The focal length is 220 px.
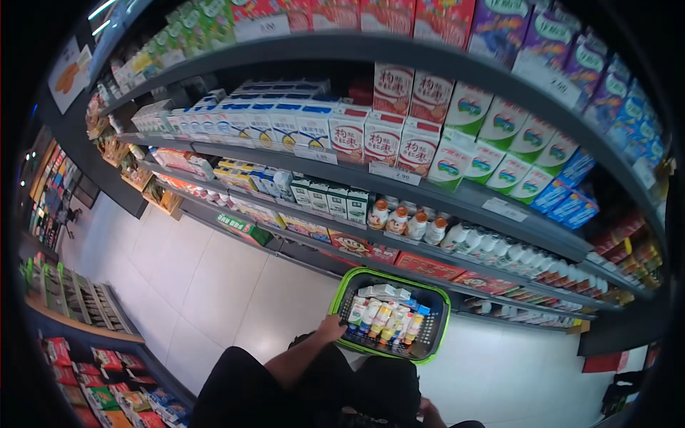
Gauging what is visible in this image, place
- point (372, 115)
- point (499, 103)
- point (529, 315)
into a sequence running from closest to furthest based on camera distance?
point (499, 103) → point (372, 115) → point (529, 315)

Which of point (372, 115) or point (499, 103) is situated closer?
point (499, 103)

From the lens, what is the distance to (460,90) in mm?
270

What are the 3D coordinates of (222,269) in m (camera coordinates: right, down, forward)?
(-0.914, 0.329, 1.347)

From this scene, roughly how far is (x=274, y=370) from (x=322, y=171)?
1.731 ft

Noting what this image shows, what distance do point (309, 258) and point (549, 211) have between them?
4.167 feet

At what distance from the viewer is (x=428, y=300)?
3.476ft

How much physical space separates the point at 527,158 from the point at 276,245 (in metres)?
1.395

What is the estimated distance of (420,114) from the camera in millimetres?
343

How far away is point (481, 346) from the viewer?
115.9 centimetres

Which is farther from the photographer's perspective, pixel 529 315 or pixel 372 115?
pixel 529 315

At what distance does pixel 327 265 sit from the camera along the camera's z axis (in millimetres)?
1358

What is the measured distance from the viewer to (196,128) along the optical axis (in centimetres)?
47.2

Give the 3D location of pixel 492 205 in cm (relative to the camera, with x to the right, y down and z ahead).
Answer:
(27.9, -3.6, 36.3)

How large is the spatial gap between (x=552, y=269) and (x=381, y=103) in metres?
0.743

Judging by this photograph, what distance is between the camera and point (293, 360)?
45.3 cm

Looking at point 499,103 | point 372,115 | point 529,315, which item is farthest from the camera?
point 529,315

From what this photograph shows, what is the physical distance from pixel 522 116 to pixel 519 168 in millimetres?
117

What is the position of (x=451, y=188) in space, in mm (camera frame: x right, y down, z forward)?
(201, -70, 398)

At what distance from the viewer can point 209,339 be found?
4.214ft

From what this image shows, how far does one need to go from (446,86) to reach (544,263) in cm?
61.1

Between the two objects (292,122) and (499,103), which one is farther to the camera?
(292,122)

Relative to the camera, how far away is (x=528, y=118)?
0.785ft
